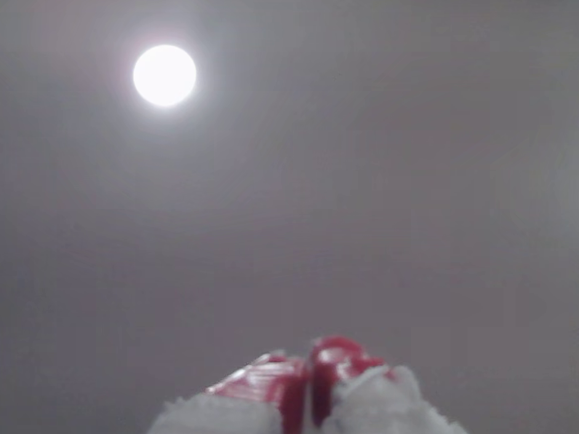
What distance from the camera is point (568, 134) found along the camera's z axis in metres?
1.16

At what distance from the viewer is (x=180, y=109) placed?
1069mm

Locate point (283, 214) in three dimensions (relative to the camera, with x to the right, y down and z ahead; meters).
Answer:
(-0.009, -0.003, 1.065)

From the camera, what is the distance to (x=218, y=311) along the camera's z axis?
1.03 metres

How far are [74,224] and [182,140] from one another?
7.58 inches

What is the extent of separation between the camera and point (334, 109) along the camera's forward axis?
110.5 centimetres

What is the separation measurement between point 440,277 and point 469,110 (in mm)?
265

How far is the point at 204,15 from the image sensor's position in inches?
43.31

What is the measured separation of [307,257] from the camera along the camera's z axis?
3.474 feet

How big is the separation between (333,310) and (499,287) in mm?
260

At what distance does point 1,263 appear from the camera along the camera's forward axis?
3.261 ft

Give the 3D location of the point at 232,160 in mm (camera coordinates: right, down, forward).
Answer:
(-80, -80, 1068)

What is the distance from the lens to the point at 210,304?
1.03 meters

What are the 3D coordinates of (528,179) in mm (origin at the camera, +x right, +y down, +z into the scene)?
(375, -58, 1136)

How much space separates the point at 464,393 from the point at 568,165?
15.91 inches

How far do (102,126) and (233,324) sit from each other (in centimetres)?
33.4

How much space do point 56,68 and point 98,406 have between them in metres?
0.49

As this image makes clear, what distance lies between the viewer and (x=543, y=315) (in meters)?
1.10
